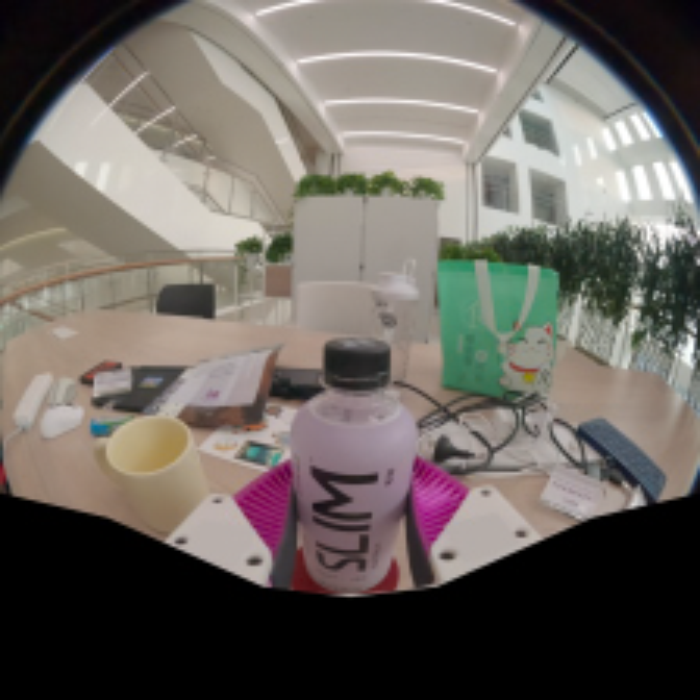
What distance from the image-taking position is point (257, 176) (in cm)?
502.8

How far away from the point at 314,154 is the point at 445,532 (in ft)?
27.799

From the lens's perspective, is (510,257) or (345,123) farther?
(345,123)

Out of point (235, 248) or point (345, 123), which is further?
point (345, 123)

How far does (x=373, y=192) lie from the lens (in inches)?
102.02

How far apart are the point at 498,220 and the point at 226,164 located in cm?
614.3

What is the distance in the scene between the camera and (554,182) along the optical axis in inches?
166.34

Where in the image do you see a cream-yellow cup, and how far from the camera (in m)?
(145, 457), 0.205 m

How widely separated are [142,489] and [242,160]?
20.765 ft

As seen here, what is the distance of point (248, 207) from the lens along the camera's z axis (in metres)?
5.025

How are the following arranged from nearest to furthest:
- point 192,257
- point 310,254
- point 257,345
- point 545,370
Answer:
point 545,370 < point 257,345 < point 310,254 < point 192,257

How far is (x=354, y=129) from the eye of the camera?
5.229 metres

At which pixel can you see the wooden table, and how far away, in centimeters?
(514, 489), 25.1 centimeters

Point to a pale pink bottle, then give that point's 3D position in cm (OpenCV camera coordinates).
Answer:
[354,476], at (0.1, 4.4, 8.8)

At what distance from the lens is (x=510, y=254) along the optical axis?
374.7 cm

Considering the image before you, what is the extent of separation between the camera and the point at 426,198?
247.1 centimetres

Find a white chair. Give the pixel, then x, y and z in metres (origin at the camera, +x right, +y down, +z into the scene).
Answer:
(339,310), at (-0.044, -0.131, 0.946)

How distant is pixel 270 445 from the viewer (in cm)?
32.9

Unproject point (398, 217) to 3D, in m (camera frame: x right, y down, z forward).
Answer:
(0.477, -1.342, 2.540)

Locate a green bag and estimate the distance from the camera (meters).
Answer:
[495,323], 0.453 meters

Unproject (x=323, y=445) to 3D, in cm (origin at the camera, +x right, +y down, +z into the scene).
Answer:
(-1.0, 3.3, 8.9)

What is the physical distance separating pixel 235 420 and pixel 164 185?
444.7cm
